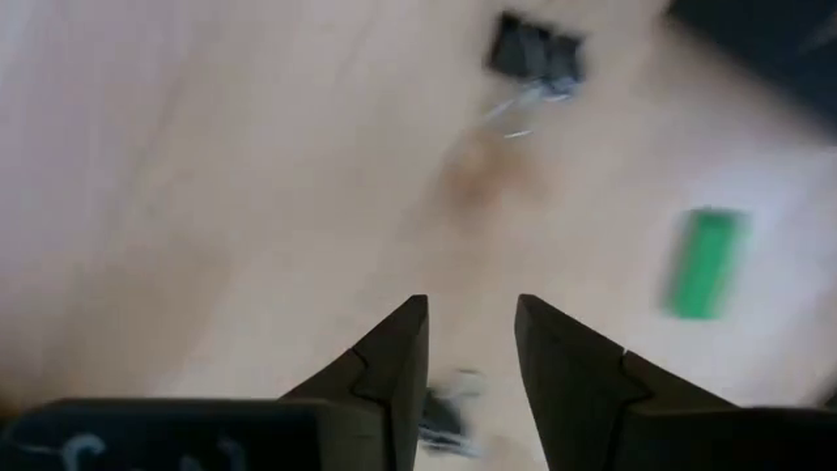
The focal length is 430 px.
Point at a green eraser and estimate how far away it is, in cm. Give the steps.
Pixel: (708, 262)
Opposite edges: (686, 319), (723, 208)
Apparent size = sqrt((723 - 686)**2 + (319 - 208)**2) = 117 px
Actual size ~ 5.4 cm
Depth = focal length * actual size / apparent size = 430 * 5.4 / 117 = 19.8 cm
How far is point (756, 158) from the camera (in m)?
0.183
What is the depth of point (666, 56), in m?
0.166
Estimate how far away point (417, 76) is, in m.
0.156
